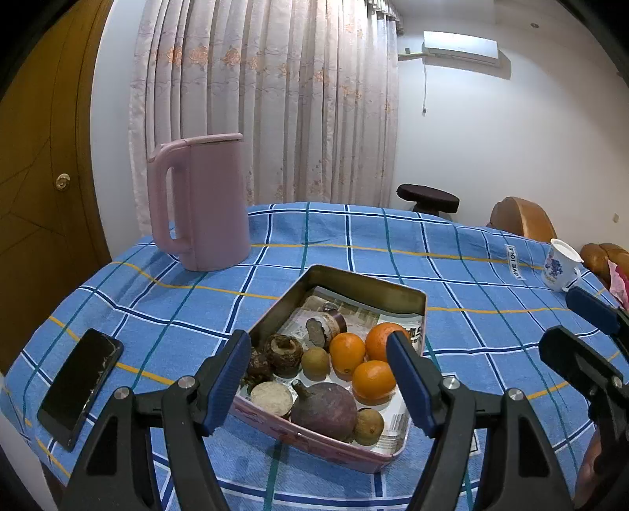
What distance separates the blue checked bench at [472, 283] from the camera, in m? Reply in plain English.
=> The distance between the lens and the blue checked bench at [472, 283] is 0.36 meters.
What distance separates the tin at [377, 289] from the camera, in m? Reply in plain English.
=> The distance between the lens and the tin at [377, 289] is 0.29 meters.
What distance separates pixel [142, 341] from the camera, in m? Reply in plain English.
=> The distance between the lens and pixel [142, 341] is 0.22 meters.
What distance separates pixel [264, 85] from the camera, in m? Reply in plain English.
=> The distance between the lens and pixel [264, 85] is 0.94 meters.
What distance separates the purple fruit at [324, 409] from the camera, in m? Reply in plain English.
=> The distance between the lens and the purple fruit at [324, 409] is 0.14 meters.
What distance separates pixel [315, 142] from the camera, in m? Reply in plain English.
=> The distance between the lens and pixel [315, 142] is 1.31 meters.
